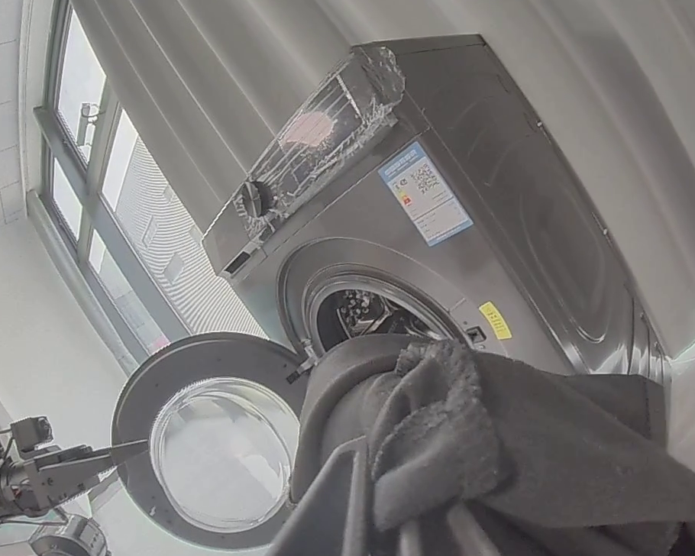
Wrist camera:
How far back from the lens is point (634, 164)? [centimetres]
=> 64.5cm
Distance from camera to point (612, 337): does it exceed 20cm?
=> yes
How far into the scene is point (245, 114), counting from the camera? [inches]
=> 44.5in
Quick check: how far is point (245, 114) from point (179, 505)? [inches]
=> 40.7in
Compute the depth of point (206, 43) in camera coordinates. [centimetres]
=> 108.3cm
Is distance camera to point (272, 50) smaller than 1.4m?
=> yes
